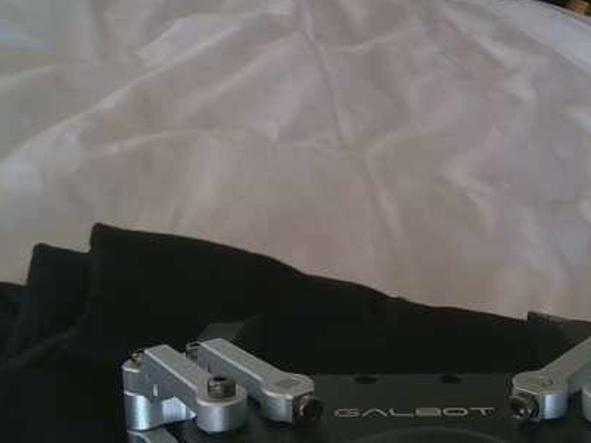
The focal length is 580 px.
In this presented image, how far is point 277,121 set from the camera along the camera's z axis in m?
0.46

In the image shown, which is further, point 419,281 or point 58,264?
point 419,281

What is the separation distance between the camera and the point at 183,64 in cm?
50.1

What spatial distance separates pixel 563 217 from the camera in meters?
0.47

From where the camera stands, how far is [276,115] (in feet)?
1.51

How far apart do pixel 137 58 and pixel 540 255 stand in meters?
0.36

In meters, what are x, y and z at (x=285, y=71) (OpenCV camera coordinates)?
(-0.009, -0.139, 0.536)

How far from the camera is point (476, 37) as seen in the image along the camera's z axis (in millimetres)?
1048

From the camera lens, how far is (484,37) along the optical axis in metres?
1.04

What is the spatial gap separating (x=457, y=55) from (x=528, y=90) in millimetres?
134

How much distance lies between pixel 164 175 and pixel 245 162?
2.19 inches

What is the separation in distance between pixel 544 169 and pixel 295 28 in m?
0.33

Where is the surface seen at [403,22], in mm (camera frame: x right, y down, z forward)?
(178, -329, 934)

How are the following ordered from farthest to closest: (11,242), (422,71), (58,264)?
(422,71)
(11,242)
(58,264)

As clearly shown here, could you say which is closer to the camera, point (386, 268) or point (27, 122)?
point (386, 268)

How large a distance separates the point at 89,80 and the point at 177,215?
7.26 inches

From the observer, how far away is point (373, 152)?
0.46 m

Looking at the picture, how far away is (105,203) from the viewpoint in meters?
0.30

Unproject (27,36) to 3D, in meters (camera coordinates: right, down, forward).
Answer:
(-0.208, -0.145, 0.472)

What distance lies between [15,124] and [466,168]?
1.081 feet

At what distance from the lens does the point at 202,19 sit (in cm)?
60.7

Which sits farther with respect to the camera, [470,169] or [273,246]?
[470,169]

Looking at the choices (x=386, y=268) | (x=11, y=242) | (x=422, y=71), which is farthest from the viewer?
(x=422, y=71)
